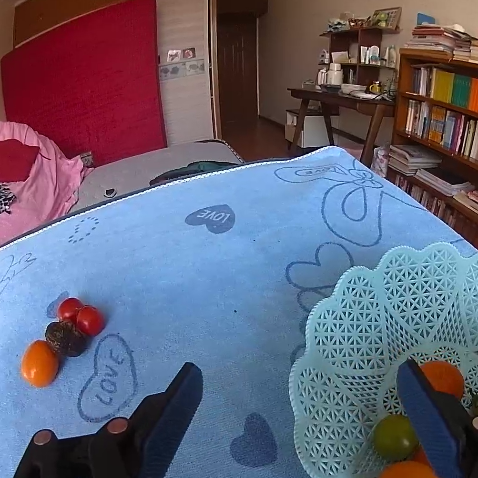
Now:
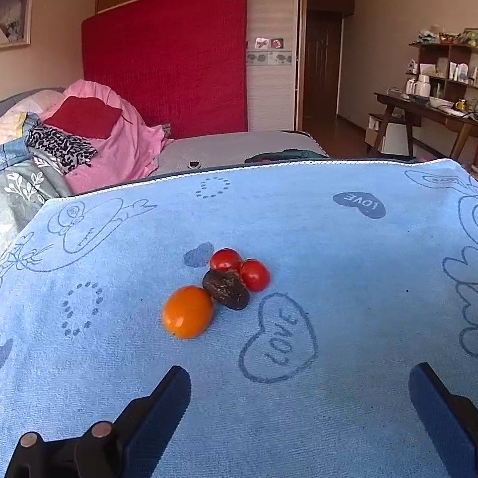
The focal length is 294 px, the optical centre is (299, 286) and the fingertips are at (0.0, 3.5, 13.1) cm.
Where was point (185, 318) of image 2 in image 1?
[36, 369]
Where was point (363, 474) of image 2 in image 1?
out of view
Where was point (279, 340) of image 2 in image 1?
[107, 381]
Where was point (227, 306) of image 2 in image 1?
[64, 355]
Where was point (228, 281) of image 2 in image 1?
[57, 334]
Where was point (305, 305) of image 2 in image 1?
[132, 342]
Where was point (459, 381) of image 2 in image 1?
[282, 410]
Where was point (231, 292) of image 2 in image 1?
[61, 343]
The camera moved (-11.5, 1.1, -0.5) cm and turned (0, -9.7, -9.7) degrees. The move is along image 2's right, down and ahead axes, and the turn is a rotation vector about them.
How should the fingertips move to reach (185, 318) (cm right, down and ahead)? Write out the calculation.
Match in image 1: (36, 369)
Lens distortion: too large to triangulate
Depth by eye ≈ 19.7 cm
Right of the camera ≈ -8.1 cm
Down from the camera ≈ 2.3 cm
Offset = (right, down, depth) - fingertips = (-8.1, 2.3, 19.7) - (0.0, 3.5, 13.1) = (-8.1, -1.2, 6.6) cm
Between the fingers? no
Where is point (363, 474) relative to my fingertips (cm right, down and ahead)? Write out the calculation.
Match in image 1: out of view, so can't triangulate
Depth by eye ≈ 14.8 cm
Right of the camera ≈ 3.9 cm
Down from the camera ≈ 11.4 cm
Offset = (right, down, depth) - fingertips = (3.9, 11.4, 14.8) - (0.0, 3.5, 13.1) = (3.9, 7.9, 1.7) cm
Between the fingers? no
